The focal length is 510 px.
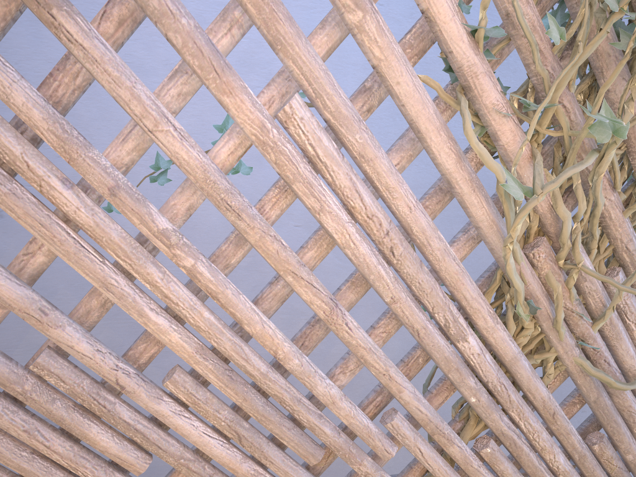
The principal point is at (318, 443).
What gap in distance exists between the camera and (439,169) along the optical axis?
65cm

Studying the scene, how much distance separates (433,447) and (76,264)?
0.60m

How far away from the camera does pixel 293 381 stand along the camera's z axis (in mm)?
2229

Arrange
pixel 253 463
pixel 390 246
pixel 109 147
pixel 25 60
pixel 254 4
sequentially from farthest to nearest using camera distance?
pixel 25 60 → pixel 253 463 → pixel 390 246 → pixel 109 147 → pixel 254 4

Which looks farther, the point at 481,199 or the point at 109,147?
the point at 481,199

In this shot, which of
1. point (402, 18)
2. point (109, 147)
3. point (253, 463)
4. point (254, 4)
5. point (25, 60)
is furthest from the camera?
point (402, 18)

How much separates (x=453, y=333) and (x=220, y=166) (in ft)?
1.23

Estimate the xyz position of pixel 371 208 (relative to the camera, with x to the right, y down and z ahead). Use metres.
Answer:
(0.07, -0.29, 0.62)

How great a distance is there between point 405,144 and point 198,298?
0.34m

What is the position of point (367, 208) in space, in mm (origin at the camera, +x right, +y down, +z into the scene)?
(61, -285, 620)

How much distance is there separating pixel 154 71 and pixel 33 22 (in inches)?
14.4

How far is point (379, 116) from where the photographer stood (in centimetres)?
188

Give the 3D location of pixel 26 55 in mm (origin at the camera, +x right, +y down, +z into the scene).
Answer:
(-916, -1220, 1606)

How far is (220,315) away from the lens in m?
2.05

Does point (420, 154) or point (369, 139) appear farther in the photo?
point (420, 154)

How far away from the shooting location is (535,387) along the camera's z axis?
2.67 ft

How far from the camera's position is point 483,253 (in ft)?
7.11

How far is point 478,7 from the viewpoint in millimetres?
1801

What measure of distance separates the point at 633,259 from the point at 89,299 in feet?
2.56

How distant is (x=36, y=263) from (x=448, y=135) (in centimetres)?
51

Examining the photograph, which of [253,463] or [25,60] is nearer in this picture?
[253,463]

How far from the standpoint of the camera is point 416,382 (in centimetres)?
235

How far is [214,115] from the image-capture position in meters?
1.77
